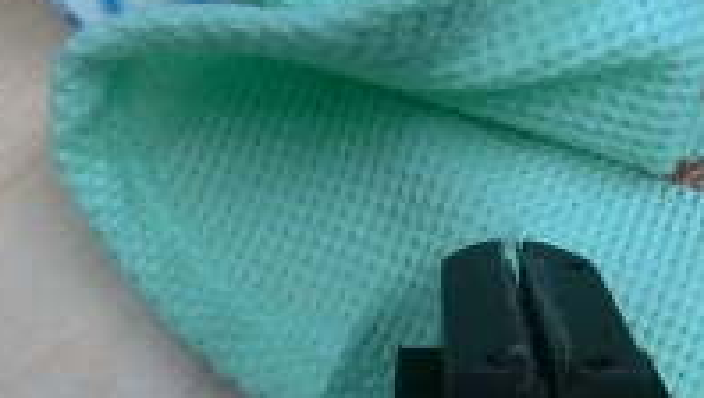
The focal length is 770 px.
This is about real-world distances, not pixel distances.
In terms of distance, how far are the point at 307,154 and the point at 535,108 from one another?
0.030 meters

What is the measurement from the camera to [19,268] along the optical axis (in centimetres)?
12.0

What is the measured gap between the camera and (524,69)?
0.302 ft

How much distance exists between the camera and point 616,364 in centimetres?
7.1

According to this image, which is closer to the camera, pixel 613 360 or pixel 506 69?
pixel 613 360

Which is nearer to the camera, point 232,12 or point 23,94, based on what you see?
point 232,12

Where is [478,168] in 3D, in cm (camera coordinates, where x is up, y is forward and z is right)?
(0.4, 10.1, 1.7)

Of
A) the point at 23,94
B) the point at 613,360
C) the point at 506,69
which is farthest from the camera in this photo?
the point at 23,94

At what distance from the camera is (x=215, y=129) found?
102 mm

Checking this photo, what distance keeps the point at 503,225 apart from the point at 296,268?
0.027 metres

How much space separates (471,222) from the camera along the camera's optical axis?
0.099 m

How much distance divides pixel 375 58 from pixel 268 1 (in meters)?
0.025

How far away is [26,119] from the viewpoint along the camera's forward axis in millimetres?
130

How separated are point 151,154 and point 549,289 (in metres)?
0.052

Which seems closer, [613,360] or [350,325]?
[613,360]

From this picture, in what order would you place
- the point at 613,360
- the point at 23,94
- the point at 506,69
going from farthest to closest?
the point at 23,94, the point at 506,69, the point at 613,360

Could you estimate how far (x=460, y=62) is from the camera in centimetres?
9.2

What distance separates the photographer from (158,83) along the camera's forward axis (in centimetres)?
10.0

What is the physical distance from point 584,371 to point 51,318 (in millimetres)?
80

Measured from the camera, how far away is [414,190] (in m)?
0.100

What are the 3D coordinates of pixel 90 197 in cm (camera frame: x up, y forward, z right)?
(0.0, 9.7, -3.1)

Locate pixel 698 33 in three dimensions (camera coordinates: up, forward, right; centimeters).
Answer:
(2.1, 9.4, 4.3)
